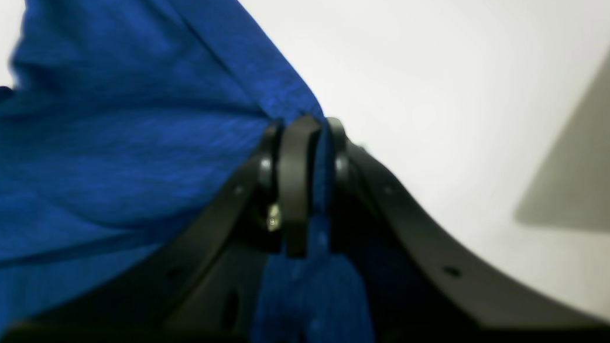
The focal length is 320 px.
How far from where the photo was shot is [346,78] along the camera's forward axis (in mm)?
195

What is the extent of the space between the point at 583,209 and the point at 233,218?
235mm

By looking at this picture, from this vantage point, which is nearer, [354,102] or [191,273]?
[191,273]

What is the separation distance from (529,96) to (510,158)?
4.4 cm

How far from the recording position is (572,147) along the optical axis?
19.9cm

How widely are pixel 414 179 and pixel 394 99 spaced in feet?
0.169

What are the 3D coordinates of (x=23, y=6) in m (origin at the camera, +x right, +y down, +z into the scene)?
(-0.157, -0.092, 0.185)

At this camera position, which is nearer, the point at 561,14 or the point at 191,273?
the point at 191,273

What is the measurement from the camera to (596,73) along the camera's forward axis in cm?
20.3

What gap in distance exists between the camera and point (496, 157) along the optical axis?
0.197 meters

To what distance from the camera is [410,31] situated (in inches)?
7.84

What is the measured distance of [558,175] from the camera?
0.650 feet

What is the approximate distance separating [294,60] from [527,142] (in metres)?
0.159

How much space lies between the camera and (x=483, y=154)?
19.7 centimetres

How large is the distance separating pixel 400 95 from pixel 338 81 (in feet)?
0.133

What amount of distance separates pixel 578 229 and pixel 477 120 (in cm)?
9.8

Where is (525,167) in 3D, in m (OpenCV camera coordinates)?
(0.144, -0.002, 0.197)

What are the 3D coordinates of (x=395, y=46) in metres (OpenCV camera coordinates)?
(0.058, -0.080, 0.198)

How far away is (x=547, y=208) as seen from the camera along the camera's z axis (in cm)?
19.7

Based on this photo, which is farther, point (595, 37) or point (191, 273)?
point (595, 37)

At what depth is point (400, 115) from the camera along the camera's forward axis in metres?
0.195
